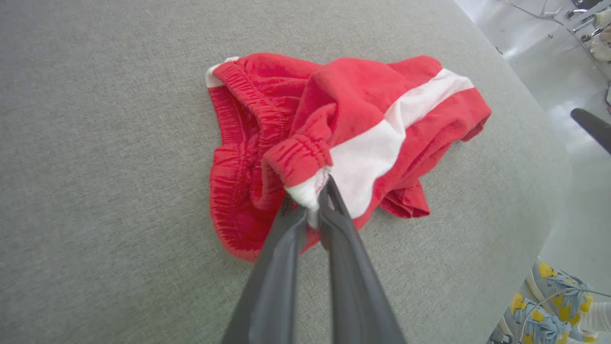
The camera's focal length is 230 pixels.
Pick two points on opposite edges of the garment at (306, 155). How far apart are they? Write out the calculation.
True size ≈ 16.8 cm
Endpoints: (213, 158), (446, 151)
Size in pixels = √((446 − 213)² + (158 − 151)²) = 233 px
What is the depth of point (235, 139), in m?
0.163
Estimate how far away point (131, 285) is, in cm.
12.1
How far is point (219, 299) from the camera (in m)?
0.132
